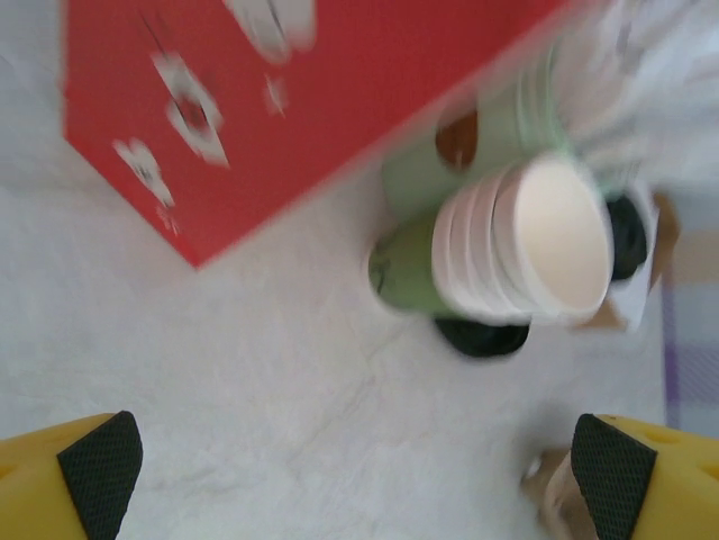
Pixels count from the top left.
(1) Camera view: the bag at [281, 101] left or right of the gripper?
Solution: left
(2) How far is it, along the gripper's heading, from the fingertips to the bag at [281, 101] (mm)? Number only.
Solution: 71
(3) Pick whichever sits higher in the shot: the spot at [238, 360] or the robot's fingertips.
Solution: the spot at [238, 360]
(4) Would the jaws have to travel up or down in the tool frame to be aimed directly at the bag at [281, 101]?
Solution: up
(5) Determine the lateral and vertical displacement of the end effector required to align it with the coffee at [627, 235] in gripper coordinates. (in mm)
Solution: right 218 / down 55
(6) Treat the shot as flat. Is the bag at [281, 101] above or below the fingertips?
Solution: above
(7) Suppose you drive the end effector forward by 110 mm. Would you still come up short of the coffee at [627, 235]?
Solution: yes
